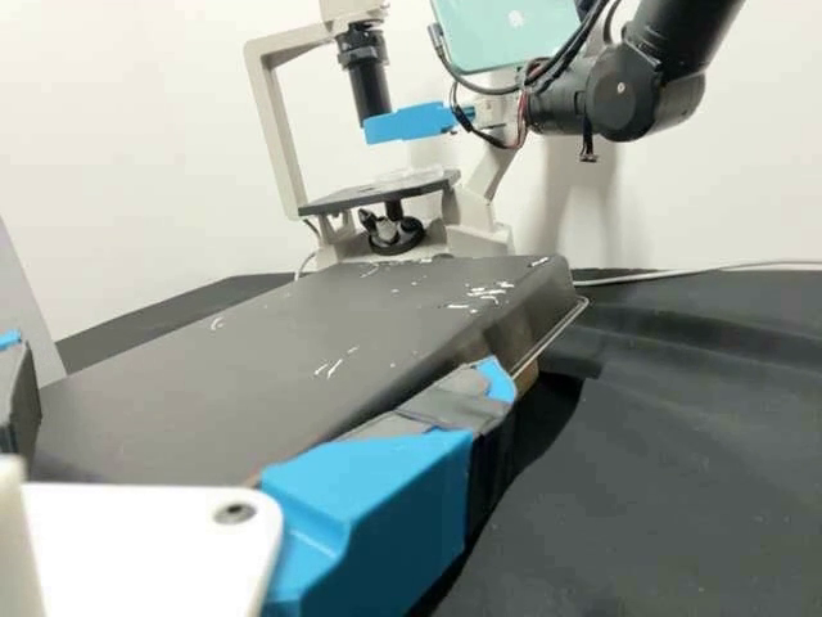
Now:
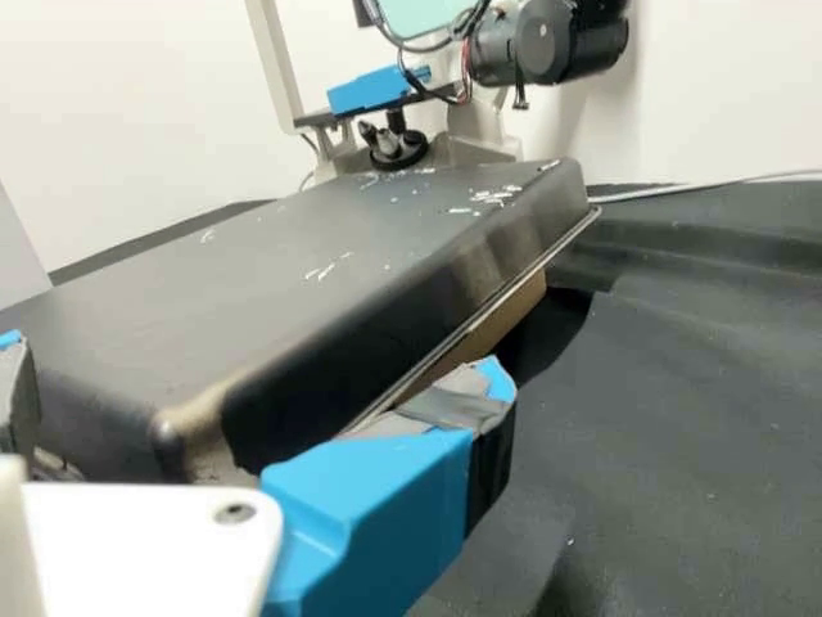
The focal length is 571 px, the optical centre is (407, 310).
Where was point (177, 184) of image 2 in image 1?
[179, 259]
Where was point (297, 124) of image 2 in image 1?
[301, 211]
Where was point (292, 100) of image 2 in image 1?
[296, 188]
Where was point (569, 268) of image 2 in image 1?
[561, 354]
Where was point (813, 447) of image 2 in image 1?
[794, 541]
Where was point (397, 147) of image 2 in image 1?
[395, 233]
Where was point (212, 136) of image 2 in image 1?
[215, 214]
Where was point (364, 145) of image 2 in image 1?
[363, 230]
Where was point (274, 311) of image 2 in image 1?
[287, 408]
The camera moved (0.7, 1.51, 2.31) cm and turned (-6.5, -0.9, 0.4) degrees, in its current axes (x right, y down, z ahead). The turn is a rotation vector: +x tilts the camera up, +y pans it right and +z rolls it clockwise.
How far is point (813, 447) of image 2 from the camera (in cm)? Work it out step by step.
Same point in image 1: (794, 541)
Lens distortion: too large to triangulate
Depth by eye ≈ 26.8 cm
